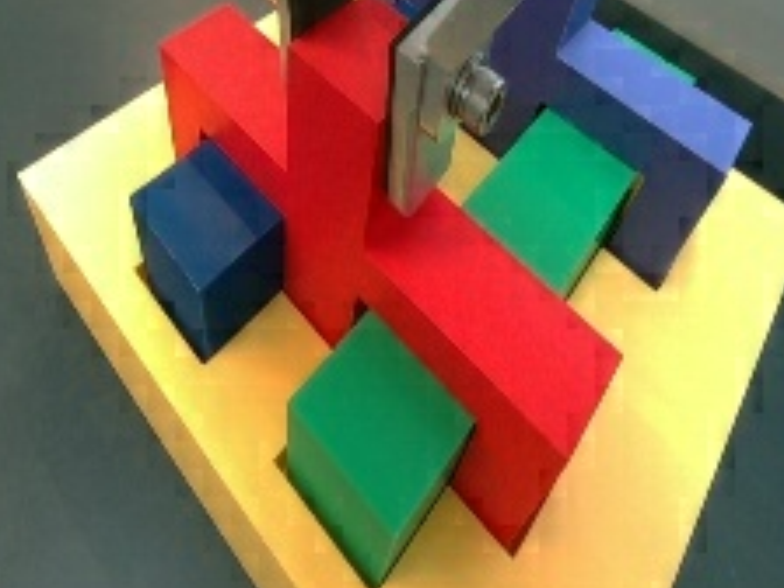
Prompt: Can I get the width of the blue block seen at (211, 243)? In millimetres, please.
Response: 46

